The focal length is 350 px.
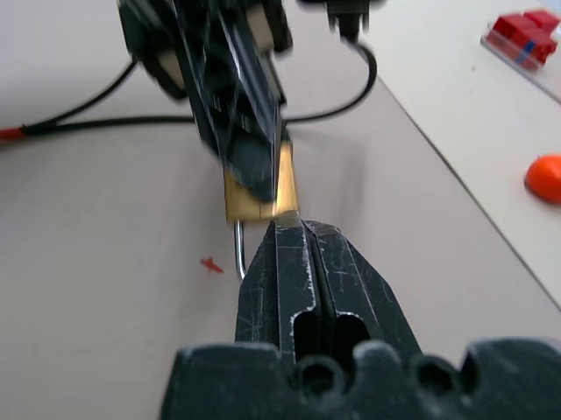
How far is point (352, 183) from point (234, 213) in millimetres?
140

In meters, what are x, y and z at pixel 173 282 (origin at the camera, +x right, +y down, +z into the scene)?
(-0.056, 0.039, 0.187)

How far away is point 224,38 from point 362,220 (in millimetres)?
142

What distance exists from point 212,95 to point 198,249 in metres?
0.110

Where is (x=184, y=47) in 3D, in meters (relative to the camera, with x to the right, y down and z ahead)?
(-0.031, -0.054, 0.115)

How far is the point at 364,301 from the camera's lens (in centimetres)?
6.5

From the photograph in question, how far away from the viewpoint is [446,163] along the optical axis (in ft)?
0.847

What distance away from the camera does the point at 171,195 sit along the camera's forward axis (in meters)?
0.217

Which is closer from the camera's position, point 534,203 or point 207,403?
point 207,403

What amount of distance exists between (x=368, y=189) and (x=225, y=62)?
0.148 metres

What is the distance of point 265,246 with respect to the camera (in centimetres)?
8.0

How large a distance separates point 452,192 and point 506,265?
57 millimetres

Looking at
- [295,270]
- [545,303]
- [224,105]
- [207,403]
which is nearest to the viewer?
[207,403]

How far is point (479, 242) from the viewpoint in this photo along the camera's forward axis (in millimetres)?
218

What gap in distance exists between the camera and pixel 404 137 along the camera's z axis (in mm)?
266

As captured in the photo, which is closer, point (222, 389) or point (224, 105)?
point (222, 389)

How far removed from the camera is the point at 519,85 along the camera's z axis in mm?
340

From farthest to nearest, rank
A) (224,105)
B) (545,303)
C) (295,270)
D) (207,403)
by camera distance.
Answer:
(545,303) → (224,105) → (295,270) → (207,403)

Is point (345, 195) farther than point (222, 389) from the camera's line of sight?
Yes

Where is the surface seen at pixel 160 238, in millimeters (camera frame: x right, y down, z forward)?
(-67, 17, 200)

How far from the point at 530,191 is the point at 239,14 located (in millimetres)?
243

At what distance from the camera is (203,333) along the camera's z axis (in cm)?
17.6

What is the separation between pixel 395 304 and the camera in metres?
0.065
